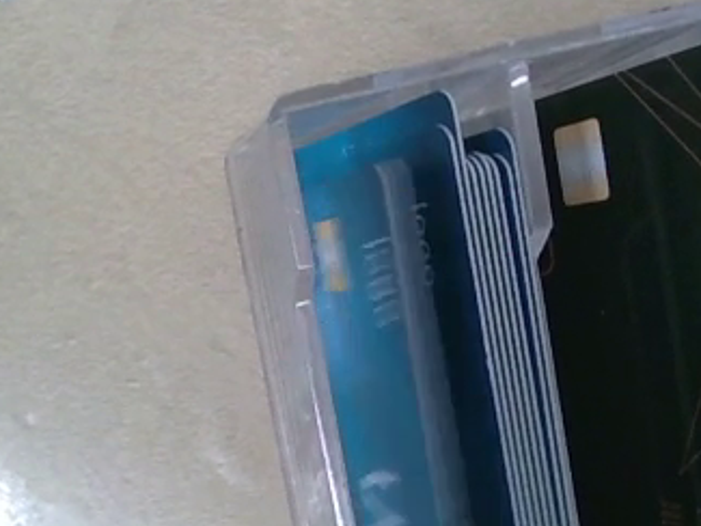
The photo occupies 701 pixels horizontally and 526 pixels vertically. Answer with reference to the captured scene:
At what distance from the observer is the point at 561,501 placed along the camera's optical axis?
10.9cm

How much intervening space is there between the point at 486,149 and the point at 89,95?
0.09m

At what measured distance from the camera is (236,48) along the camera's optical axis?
164 mm

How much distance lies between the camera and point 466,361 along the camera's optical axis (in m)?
0.11

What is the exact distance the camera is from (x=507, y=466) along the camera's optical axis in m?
0.11

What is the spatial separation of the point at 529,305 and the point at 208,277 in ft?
0.25

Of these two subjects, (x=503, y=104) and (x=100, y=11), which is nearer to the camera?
(x=503, y=104)

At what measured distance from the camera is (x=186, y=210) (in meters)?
0.17

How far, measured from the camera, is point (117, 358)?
16.8 centimetres

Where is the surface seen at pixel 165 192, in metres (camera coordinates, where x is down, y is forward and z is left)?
(-0.013, 0.166, 0.035)

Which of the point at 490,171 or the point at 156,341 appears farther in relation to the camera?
the point at 156,341

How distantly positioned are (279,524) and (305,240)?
0.241ft

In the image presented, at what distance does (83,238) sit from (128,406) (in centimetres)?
3.4

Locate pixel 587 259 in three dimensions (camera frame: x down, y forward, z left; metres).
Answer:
(0.000, 0.113, -0.032)

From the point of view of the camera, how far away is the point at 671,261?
0.345 ft

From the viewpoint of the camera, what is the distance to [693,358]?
0.343 feet

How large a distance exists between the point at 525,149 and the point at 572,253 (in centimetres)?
1.7

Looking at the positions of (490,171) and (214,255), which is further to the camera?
(214,255)

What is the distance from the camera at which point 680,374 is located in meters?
0.11

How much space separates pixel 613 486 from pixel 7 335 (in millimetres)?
120

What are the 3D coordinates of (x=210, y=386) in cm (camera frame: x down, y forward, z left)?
(2.4, 16.7, 2.7)
